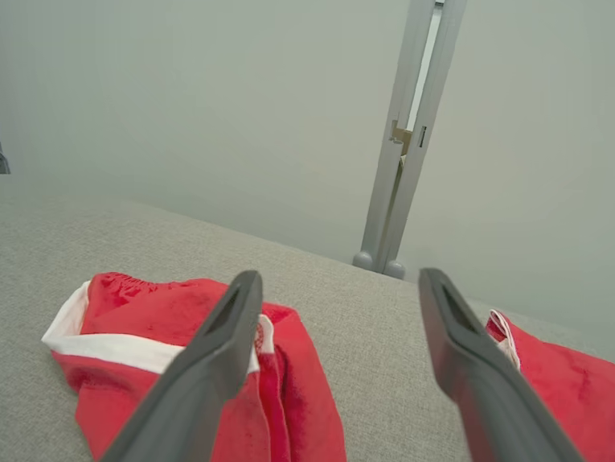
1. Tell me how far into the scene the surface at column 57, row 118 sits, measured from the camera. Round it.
95cm.
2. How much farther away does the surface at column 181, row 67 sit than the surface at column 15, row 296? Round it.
43cm.
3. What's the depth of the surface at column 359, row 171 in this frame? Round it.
74cm.
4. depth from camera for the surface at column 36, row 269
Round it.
40cm.
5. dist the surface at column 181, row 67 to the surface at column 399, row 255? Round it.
56cm.
